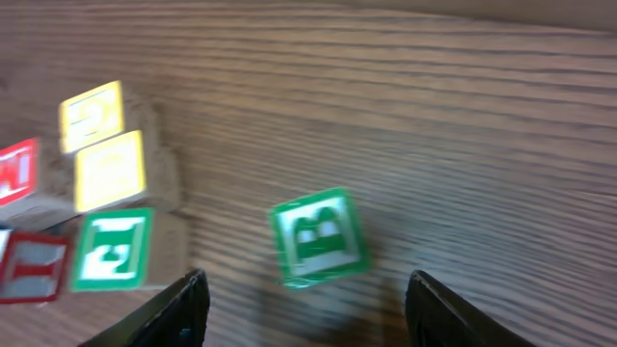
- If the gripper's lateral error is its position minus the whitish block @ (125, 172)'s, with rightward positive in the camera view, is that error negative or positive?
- positive
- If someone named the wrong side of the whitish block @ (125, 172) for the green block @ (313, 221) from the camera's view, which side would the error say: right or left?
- left
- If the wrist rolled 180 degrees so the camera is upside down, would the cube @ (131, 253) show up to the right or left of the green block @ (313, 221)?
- right
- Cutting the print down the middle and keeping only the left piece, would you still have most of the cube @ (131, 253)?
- yes
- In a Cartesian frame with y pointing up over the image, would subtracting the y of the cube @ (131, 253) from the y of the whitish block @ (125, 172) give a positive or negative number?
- positive
